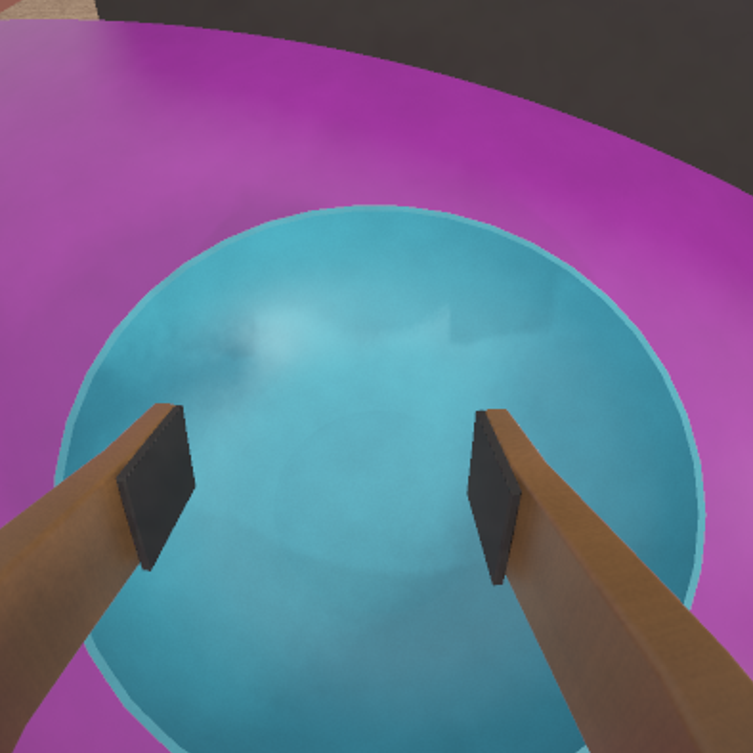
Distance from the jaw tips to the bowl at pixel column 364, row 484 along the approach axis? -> 53 mm
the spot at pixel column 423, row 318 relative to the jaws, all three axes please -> right by 31 mm; up by 8 mm; forward by 91 mm
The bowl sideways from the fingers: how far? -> right by 8 mm
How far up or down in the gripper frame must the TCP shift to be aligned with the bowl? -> down by 45 mm
